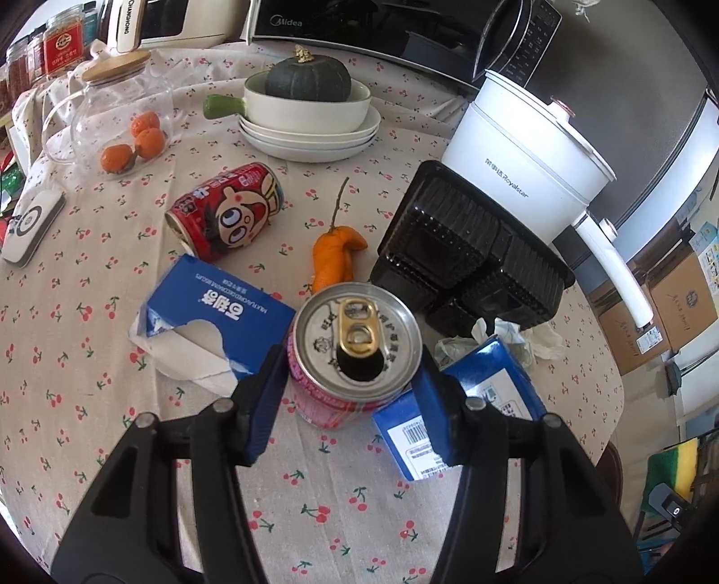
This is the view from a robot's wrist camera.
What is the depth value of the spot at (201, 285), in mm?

159 mm

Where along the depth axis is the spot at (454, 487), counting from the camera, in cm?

14.1 cm

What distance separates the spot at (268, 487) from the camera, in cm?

12.5 cm

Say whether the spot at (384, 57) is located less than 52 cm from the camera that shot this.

yes

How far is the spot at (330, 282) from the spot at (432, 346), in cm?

9.0 cm

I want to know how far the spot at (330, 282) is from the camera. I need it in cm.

18.7 cm

